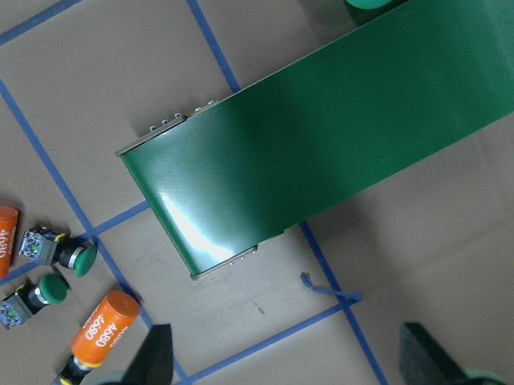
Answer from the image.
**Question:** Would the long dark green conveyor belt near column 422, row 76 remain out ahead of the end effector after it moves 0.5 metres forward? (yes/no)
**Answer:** no

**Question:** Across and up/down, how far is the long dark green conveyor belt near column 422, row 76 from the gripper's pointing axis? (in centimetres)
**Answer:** right 15.1 centimetres and up 15.3 centimetres

